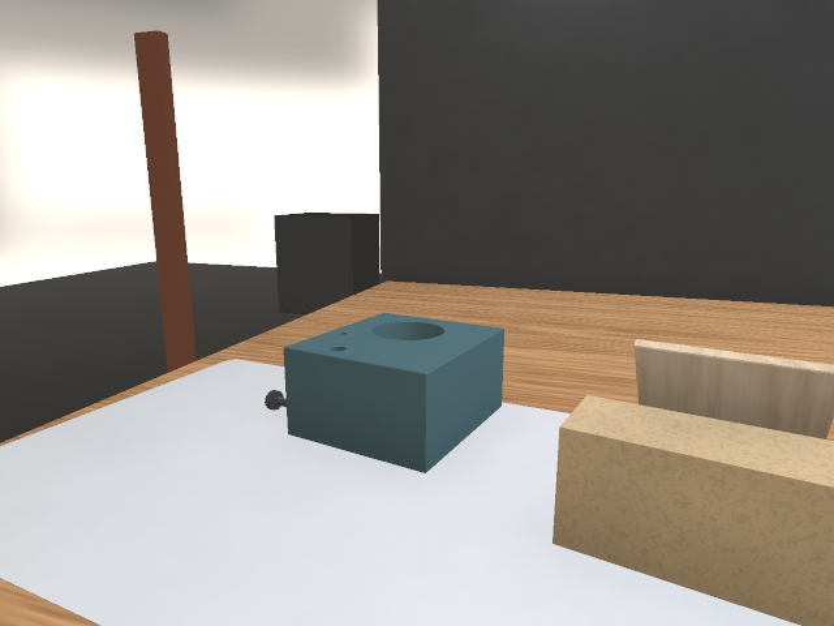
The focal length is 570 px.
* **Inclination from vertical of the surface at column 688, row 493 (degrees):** 0 deg
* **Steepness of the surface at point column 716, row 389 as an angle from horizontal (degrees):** 54 deg
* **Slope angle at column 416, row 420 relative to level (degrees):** 90 deg
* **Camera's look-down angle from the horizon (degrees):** 13 deg
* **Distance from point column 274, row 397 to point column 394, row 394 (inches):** 4.9 inches
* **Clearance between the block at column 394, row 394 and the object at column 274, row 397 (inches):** 0.6 inches
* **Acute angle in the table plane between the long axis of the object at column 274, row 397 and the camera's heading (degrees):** 60 deg
